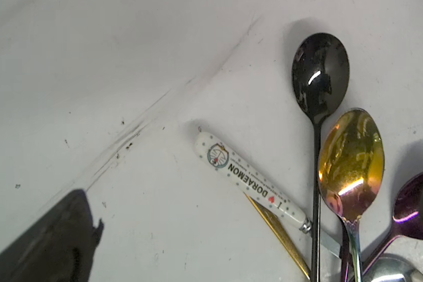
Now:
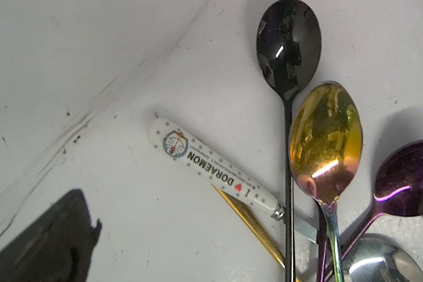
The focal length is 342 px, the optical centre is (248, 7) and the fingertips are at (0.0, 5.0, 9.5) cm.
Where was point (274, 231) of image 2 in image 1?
[301, 243]
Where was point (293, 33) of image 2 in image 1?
[326, 63]
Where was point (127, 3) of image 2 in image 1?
[179, 28]
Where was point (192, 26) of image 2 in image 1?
[235, 51]
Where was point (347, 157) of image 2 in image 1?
[370, 178]
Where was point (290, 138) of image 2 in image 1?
[319, 157]
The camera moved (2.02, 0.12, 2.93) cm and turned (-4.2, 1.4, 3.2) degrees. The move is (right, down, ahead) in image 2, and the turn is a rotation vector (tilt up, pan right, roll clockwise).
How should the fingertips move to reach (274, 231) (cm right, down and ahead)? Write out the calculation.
Match in image 1: (301, 243)
Lens distortion: small
With the camera's turn undone = (301, 243) rotated by (4.2, -1.4, -3.2) degrees = (302, 204)
Shift in x = 302 - 274 = 28 px
Pixels from centre = 302 - 248 = 54 px
Depth = (focal length × move right - pixels from centre × move ahead) / shift = (342 × 2.02 - 54 × 2.93) / 28 = (690.84 - 158.22) / 28 = 532.62 / 28 = 19.0 cm
Right of the camera ≈ 1.4 cm
Down from the camera ≈ 11.7 cm
From the fingertips = (right, down, depth) - fingertips = (1.4, 11.7, 19.0) - (0.0, 5.0, 9.5) = (1.4, 6.7, 9.5) cm
Between the fingers? no
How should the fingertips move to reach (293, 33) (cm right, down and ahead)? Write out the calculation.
Match in image 1: (326, 63)
Lens distortion: small
With the camera's turn undone = (326, 63) rotated by (4.2, -1.4, -3.2) degrees = (319, 33)
Shift in x = 319 - 293 = 26 px
Pixels from centre = 319 - 248 = 71 px
Depth = (focal length × move right - pixels from centre × move ahead) / shift = (342 × 2.02 - 71 × 2.93) / 26 = (690.84 - 208.03) / 26 = 482.81 / 26 = 18.6 cm
Right of the camera = (x - centre x) × depth / focal length = (293 - 248) × 18.6 / 342 = 2.4 cm
Down from the camera = (y - centre y) × depth / focal length = (33 - 7) × 18.6 / 342 = 1.4 cm
From the fingertips = (right, down, depth) - fingertips = (2.4, 1.4, 18.6) - (0.0, 5.0, 9.5) = (2.4, -3.6, 9.1) cm
Between the fingers? no
